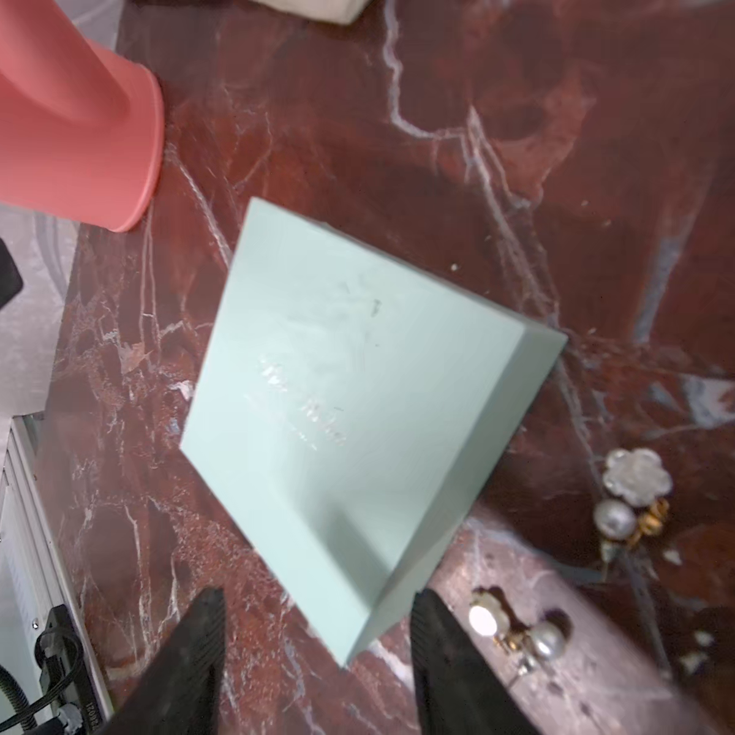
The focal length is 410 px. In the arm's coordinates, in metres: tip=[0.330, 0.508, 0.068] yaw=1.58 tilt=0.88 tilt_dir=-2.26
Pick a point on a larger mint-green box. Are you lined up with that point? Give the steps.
Larger mint-green box: at (373, 378)
Where the gripper would land if it went straight down: (350, 586)
Error right in the picture ≈ 0.008 m
Error up in the picture ≈ 0.049 m
Picture right, in the arm's axes = (cos(yaw), sin(yaw)) = (cos(1.58), sin(1.58)) = (-0.009, 1.000)
Picture up, in the arm's axes = (-sin(yaw), cos(yaw)) = (-1.000, -0.009)
Move = error right × picture right + error up × picture up = 0.008 × (-0.009, 1.000) + 0.049 × (-1.000, -0.009) = (-0.049, 0.008) m
Goal = tip + move = (0.330, 0.508) + (-0.049, 0.008) = (0.281, 0.516) m
Length of the move = √((-0.049)² + 0.008²) = 0.050 m
Lined up (within 0.02 m)? 0.050 ≥ 0.02, so no
